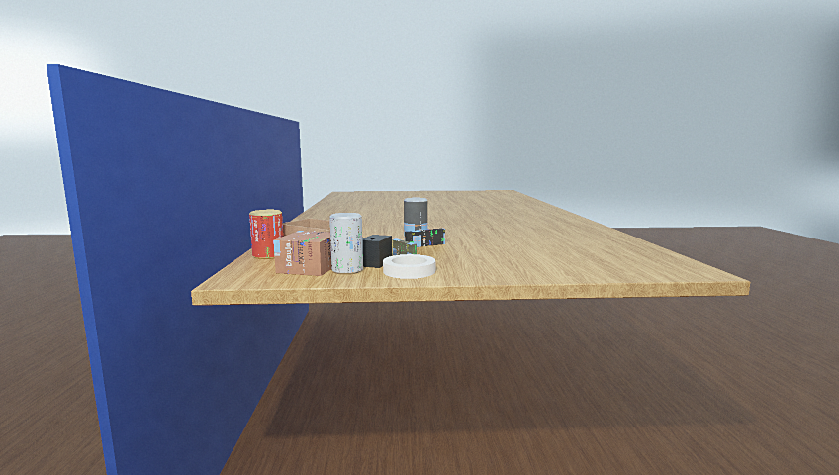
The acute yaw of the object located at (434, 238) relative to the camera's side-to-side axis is 25 degrees.
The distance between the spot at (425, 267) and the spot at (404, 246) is 0.17 meters.
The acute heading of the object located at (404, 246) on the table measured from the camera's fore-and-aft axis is 38 degrees.
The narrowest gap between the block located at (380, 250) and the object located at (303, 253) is 0.05 meters.
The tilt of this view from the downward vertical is 79 degrees.
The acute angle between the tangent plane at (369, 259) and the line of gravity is 0 degrees.
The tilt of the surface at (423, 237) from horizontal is 90 degrees.
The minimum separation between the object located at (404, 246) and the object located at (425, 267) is 0.04 meters.
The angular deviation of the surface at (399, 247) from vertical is 1 degree.
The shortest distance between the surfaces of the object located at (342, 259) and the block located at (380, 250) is 0.01 meters.
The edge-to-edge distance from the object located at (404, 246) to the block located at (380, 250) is 0.04 meters.
